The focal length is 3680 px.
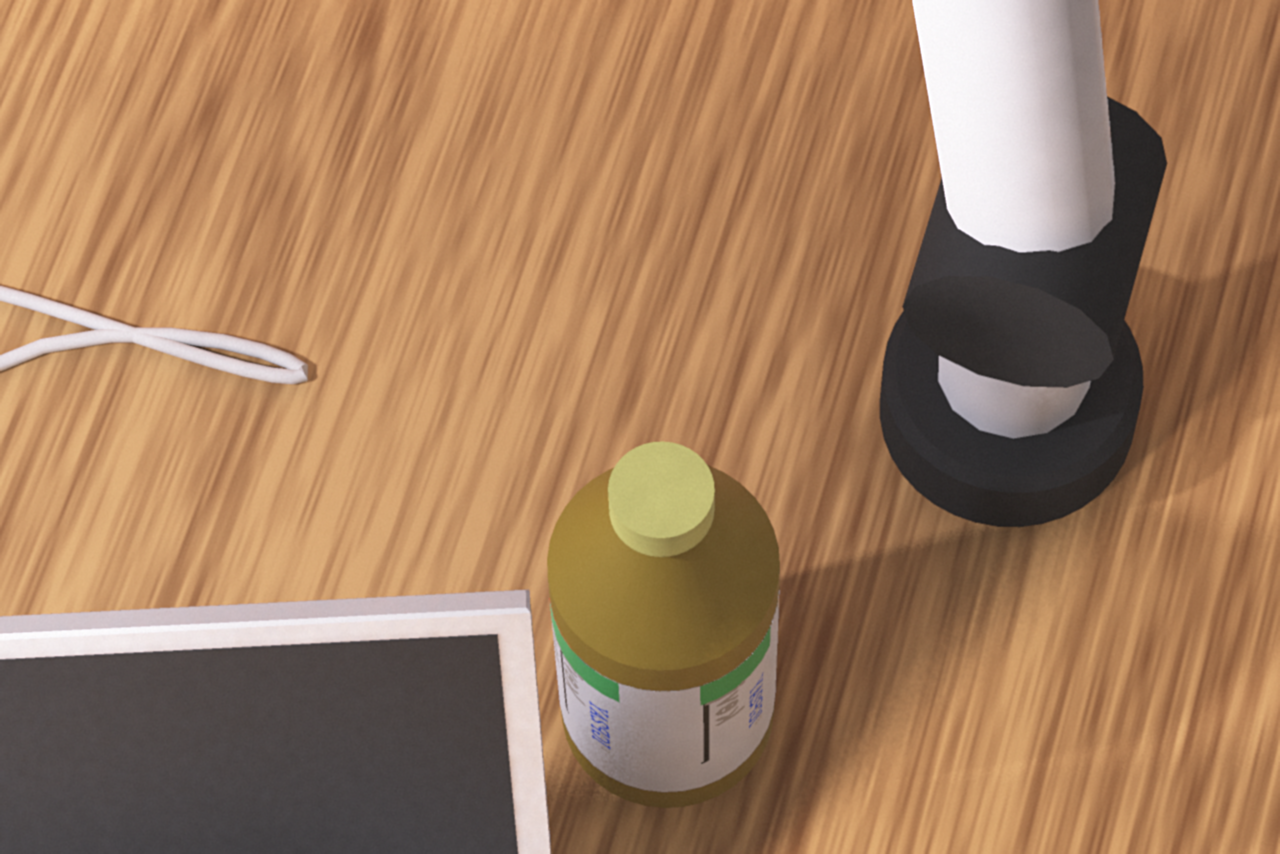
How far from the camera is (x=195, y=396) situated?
4.065ft

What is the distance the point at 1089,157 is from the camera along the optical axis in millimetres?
1050

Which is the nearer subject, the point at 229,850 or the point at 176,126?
the point at 229,850

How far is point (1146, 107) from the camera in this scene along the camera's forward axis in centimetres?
128.2

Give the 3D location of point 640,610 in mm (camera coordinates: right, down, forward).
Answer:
(0, 53, 1057)

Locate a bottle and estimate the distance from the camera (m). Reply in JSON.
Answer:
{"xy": [665, 627], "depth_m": 1.060}

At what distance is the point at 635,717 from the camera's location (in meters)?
1.104

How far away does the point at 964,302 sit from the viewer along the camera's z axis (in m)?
1.094

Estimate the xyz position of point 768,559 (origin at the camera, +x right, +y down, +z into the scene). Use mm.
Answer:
(38, 39, 1076)

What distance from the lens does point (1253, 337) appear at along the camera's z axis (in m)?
1.242

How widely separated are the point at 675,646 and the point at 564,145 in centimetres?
27.2

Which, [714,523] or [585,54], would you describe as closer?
[714,523]

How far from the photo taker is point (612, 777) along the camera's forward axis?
116.0cm

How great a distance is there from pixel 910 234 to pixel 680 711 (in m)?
0.237

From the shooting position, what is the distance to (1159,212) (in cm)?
126.3

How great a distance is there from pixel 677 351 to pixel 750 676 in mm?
175

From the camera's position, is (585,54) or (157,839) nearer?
(157,839)

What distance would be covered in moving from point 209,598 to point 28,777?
0.660 ft
